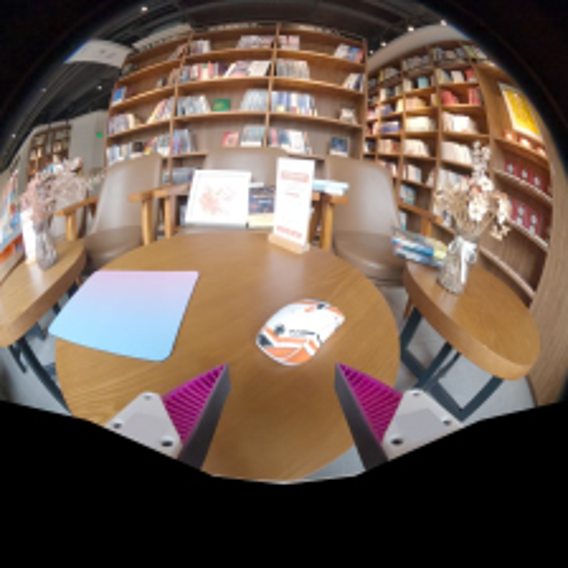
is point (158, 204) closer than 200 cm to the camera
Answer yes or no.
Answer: Yes.
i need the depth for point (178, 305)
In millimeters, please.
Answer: Approximately 304 mm.
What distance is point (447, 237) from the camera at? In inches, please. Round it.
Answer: That's 74 in.
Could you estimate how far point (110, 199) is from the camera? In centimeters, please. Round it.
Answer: Point (110, 199) sits about 89 cm away.
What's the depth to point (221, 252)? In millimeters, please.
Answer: The camera is 476 mm from point (221, 252).
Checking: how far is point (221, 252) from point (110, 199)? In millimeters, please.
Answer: About 1038 mm.
